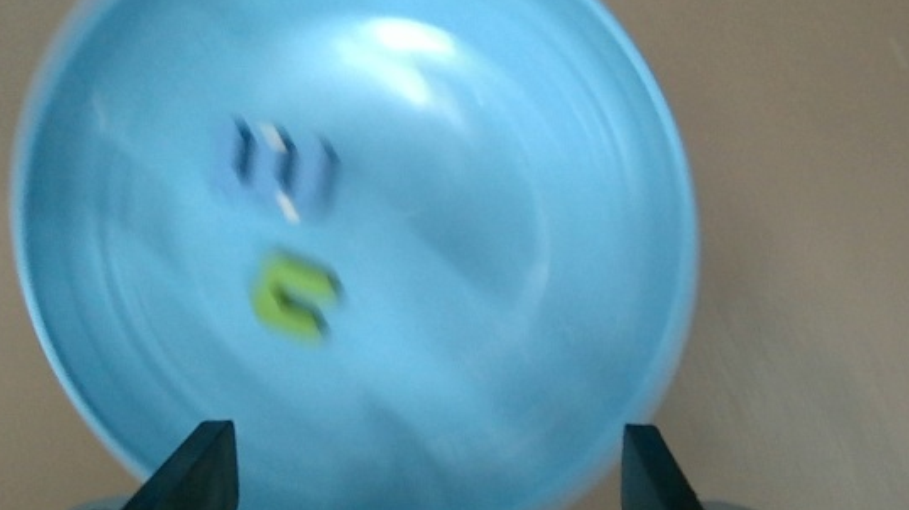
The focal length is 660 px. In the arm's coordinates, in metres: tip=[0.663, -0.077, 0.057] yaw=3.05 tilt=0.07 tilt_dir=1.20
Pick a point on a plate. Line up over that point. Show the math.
Plate: pixel (482, 306)
Going straight down, the gripper lands at: (442, 376)
Error right in the picture ≈ 0.014 m
Error up in the picture ≈ 0.024 m
Picture right, in the arm's axes = (cos(yaw), sin(yaw)) = (cos(3.05), sin(3.05)) = (-0.996, 0.091)
Picture up, in the arm's axes = (-sin(yaw), cos(yaw)) = (-0.091, -0.996)
Move = error right · picture right + error up · picture up = 0.014 · (-0.996, 0.091) + 0.024 · (-0.091, -0.996) = (-0.016, -0.023) m
Goal = tip + move = (0.663, -0.077) + (-0.016, -0.023) = (0.647, -0.100) m
Distance to move = √((-0.016)² + (-0.023)²) = 0.028 m
Lined up before moving (within 0.02 m)? 0.028 ≥ 0.02, so no
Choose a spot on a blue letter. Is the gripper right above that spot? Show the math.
Blue letter: pixel (276, 164)
Going straight down, the gripper lands at: (442, 376)
Error right in the picture ≈ -0.050 m
Error up in the picture ≈ 0.072 m
Picture right, in the arm's axes = (cos(yaw), sin(yaw)) = (cos(3.05), sin(3.05)) = (-0.996, 0.091)
Picture up, in the arm's axes = (-sin(yaw), cos(yaw)) = (-0.091, -0.996)
Move = error right · picture right + error up · picture up = -0.050 · (-0.996, 0.091) + 0.072 · (-0.091, -0.996) = (0.043, -0.076) m
Goal = tip + move = (0.663, -0.077) + (0.043, -0.076) = (0.706, -0.153) m
Distance to move = √(0.043² + (-0.076)²) = 0.087 m
Lined up (within 0.02 m)? 0.087 ≥ 0.02, so no
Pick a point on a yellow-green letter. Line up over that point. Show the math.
Yellow-green letter: pixel (271, 298)
Going straight down, the gripper lands at: (442, 376)
Error right in the picture ≈ -0.054 m
Error up in the picture ≈ 0.029 m
Picture right, in the arm's axes = (cos(yaw), sin(yaw)) = (cos(3.05), sin(3.05)) = (-0.996, 0.091)
Picture up, in the arm's axes = (-sin(yaw), cos(yaw)) = (-0.091, -0.996)
Move = error right · picture right + error up · picture up = -0.054 · (-0.996, 0.091) + 0.029 · (-0.091, -0.996) = (0.051, -0.034) m
Goal = tip + move = (0.663, -0.077) + (0.051, -0.034) = (0.714, -0.111) m
Distance to move = √(0.051² + (-0.034)²) = 0.061 m
Lined up before moving (within 0.02 m)? 0.061 ≥ 0.02, so no
